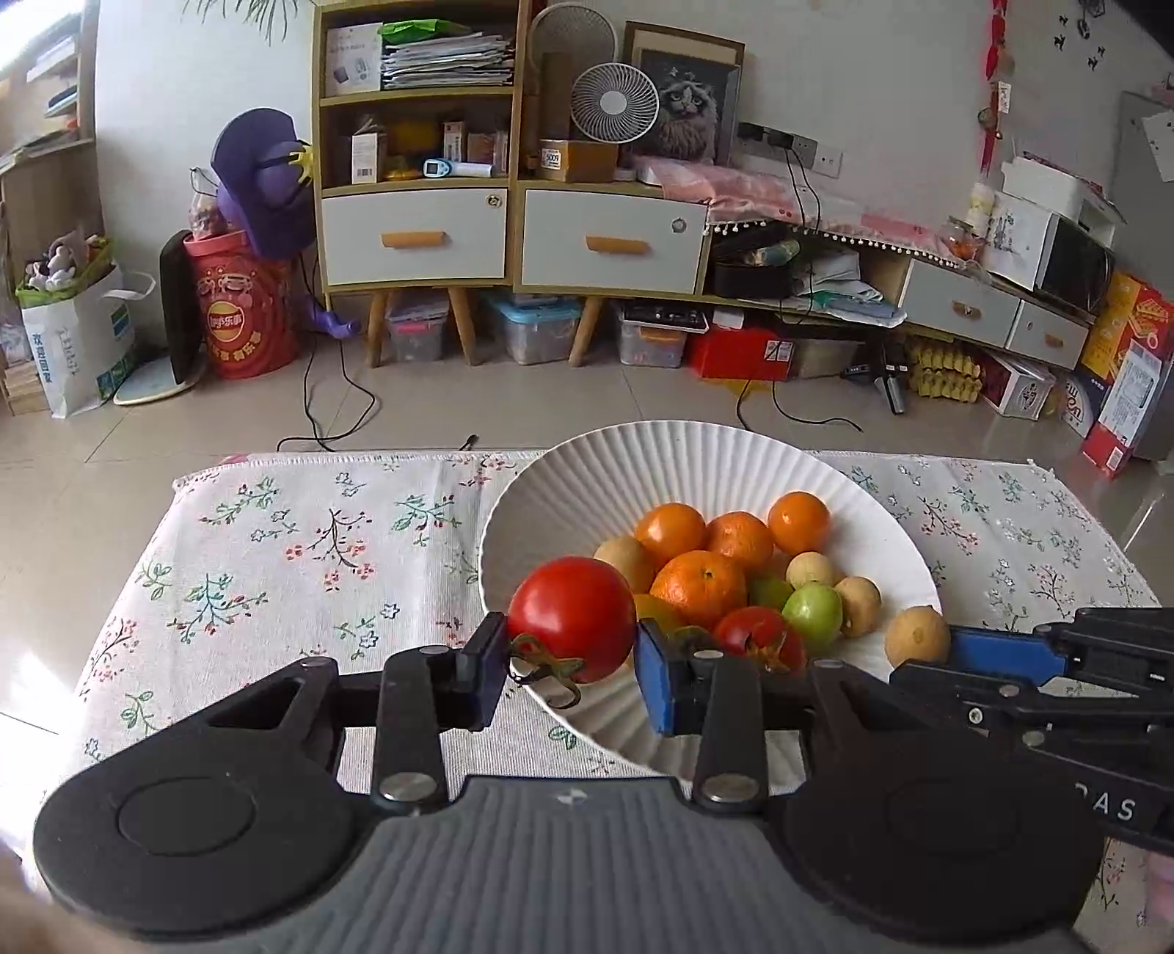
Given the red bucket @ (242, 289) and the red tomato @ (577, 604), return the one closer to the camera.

The red tomato is the nearer one.

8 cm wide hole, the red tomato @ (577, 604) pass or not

Yes.

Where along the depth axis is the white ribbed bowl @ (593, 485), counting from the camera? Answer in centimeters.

Around 27.6 cm.

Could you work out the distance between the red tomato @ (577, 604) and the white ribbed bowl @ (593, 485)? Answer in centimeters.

I'd say 14.0 cm.

